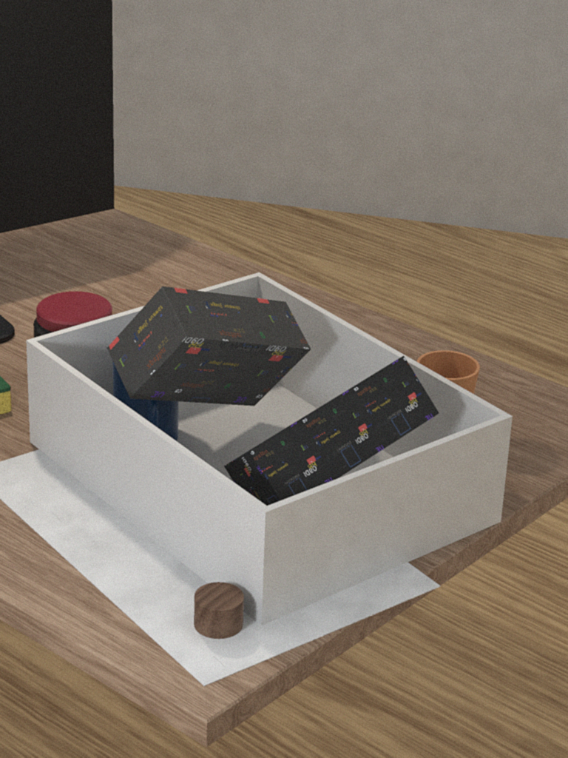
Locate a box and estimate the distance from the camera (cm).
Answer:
[335,436], 163.5 cm

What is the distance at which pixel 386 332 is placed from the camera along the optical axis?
2.107 m

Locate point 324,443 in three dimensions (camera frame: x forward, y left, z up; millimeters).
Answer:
(1629, -38, -60)

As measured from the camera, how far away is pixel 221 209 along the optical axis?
4.344 meters

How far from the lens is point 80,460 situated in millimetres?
1765

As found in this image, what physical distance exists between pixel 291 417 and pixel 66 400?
0.893 feet

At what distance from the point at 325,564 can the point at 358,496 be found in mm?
70

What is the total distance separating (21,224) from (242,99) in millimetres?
2255

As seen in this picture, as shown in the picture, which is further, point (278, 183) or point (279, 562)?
point (278, 183)

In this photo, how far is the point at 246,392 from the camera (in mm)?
1817

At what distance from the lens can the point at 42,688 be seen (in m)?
2.649

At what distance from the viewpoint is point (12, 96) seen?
201.1 cm

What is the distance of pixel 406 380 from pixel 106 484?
0.315 m

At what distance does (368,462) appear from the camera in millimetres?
1827

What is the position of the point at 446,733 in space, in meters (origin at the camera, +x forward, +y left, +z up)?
(2.590, -0.240, -0.523)

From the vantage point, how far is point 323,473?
1.621 metres

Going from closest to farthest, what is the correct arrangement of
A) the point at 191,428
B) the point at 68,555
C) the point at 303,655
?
the point at 303,655 < the point at 68,555 < the point at 191,428

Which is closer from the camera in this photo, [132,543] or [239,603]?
[239,603]
